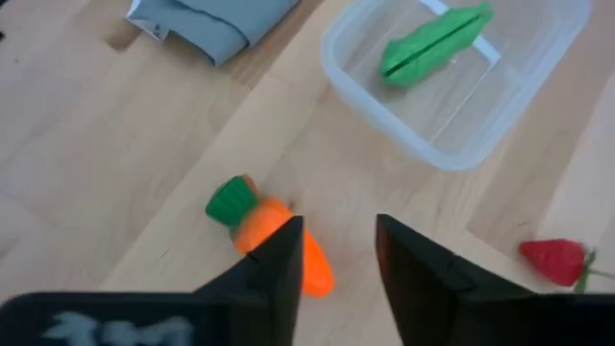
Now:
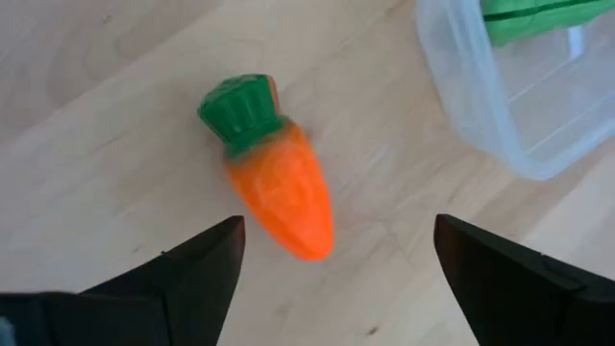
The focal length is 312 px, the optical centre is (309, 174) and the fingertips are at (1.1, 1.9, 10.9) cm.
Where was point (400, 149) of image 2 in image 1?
[372, 187]
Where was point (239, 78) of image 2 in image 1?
[225, 182]
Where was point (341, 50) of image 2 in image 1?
[298, 136]
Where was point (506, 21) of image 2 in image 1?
[398, 71]
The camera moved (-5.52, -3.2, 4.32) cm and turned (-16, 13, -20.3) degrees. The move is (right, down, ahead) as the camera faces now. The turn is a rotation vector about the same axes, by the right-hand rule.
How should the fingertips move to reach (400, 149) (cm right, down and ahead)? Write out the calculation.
Same point in image 1: (372, 187)
Lens distortion: small
Corrected for the turn = (372, 187) rotated by (16, -13, 20.3) degrees = (309, 109)
Disparity in x = 309 - 400 = -91 px
Pixels from centre = 309 - 309 = 0 px
Depth = (focal length * move right - pixels from centre * move ahead) / disparity = (312 * (-5.52) - 0 * 4.32) / (-91) = (-1722.24 - 0) / (-91) = -1722.24 / (-91) = 18.9 cm
Right of the camera = (x - centre x) * depth / focal length = (400 - 309) * 18.9 / 312 = 5.5 cm
Down from the camera = (y - centre y) * depth / focal length = (149 - 174) * 18.9 / 312 = -1.5 cm
Offset = (right, down, depth) - fingertips = (5.5, -1.5, 18.9) - (1.1, 1.9, 10.9) = (4.4, -3.4, 8.0) cm
Between the fingers? no
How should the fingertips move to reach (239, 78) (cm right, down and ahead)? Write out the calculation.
Same point in image 1: (225, 182)
Lens distortion: small
Corrected for the turn = (225, 182) rotated by (16, -13, 20.3) degrees = (157, 43)
Disparity in x = 157 - 239 = -82 px
Pixels from centre = 157 - 309 = -152 px
Depth = (focal length * move right - pixels from centre * move ahead) / disparity = (312 * (-5.52) - (-152) * 4.32) / (-82) = (-1722.24 - (-656.64)) / (-82) = -1065.6 / (-82) = 13.0 cm
Right of the camera = (x - centre x) * depth / focal length = (239 - 309) * 13.0 / 312 = -2.9 cm
Down from the camera = (y - centre y) * depth / focal length = (78 - 174) * 13.0 / 312 = -4.0 cm
Offset = (right, down, depth) - fingertips = (-2.9, -4.0, 13.0) - (1.1, 1.9, 10.9) = (-4.0, -5.9, 2.1) cm
Between the fingers? no
